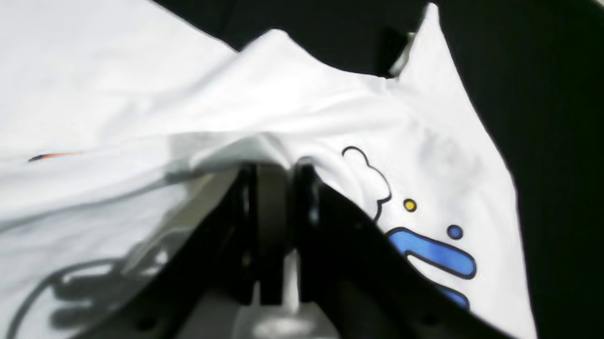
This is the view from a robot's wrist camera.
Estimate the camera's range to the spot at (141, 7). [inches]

Estimated at 8.8 in.

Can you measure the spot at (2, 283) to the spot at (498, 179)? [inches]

Close to 12.0 in.

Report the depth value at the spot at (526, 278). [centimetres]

Depth: 28.9 cm.

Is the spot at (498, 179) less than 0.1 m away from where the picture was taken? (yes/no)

no

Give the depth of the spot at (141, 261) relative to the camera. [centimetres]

16.1 cm, roughly.

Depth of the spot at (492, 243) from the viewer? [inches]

I'd say 10.0 in.

